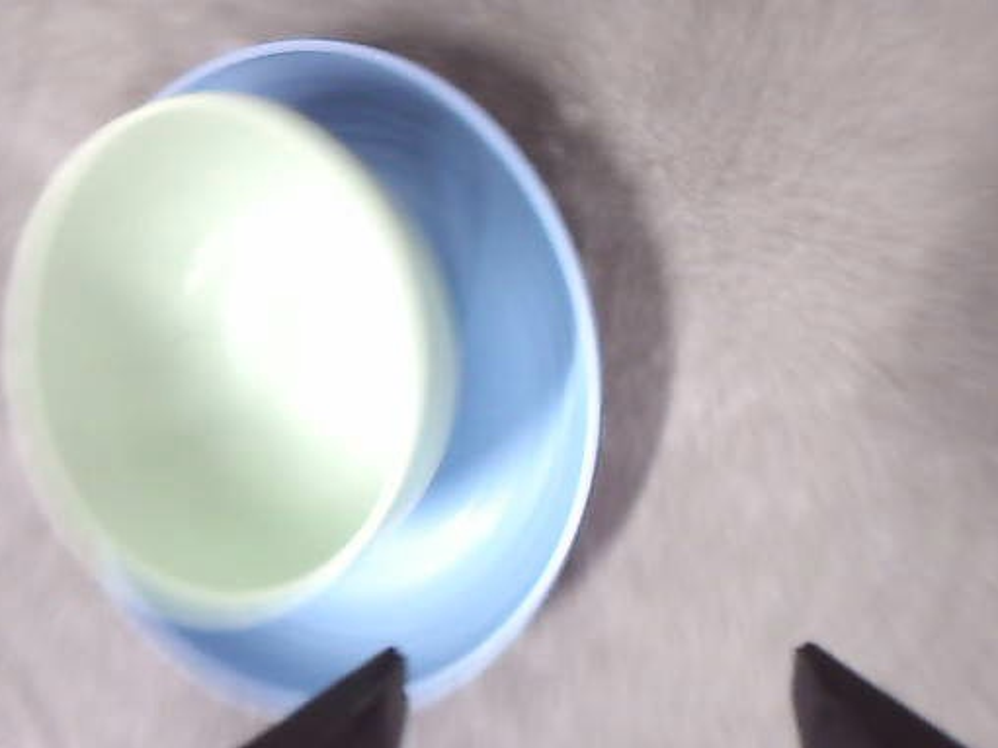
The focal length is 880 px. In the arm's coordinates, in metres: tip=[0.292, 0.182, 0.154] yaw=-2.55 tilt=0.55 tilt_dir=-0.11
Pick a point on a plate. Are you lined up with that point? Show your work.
Plate: pixel (524, 448)
Spot straight below the gripper: (793, 566)
Error right in the picture ~ -0.075 m
Error up in the picture ~ 0.031 m
Picture right, in the arm's axes = (cos(yaw), sin(yaw)) = (cos(-2.55), sin(-2.55)) = (-0.830, -0.558)
Picture up, in the arm's axes = (-sin(yaw), cos(yaw)) = (0.558, -0.830)
Move = error right * picture right + error up * picture up = -0.075 * (-0.830, -0.558) + 0.031 * (0.558, -0.830) = (0.080, 0.016) m
New position = tip + move = (0.292, 0.182) + (0.080, 0.016) = (0.372, 0.198) m
Distance to move = sqrt(0.080**2 + 0.016**2) = 0.082 m
Lined up (within 0.02 m)? 0.082 >= 0.02, so no
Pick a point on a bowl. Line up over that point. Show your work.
Bowl: pixel (219, 340)
Spot straight below the gripper: (793, 566)
Error right in the picture ~ -0.176 m
Error up in the picture ~ 0.064 m
Picture right, in the arm's axes = (cos(yaw), sin(yaw)) = (cos(-2.55), sin(-2.55)) = (-0.830, -0.558)
Picture up, in the arm's axes = (-sin(yaw), cos(yaw)) = (0.558, -0.830)
Move = error right * picture right + error up * picture up = -0.176 * (-0.830, -0.558) + 0.064 * (0.558, -0.830) = (0.182, 0.045) m
New position = tip + move = (0.292, 0.182) + (0.182, 0.045) = (0.474, 0.227) m
Distance to move = sqrt(0.182**2 + 0.045**2) = 0.187 m
Lined up to begin with (within 0.02 m)? 0.187 >= 0.02, so no
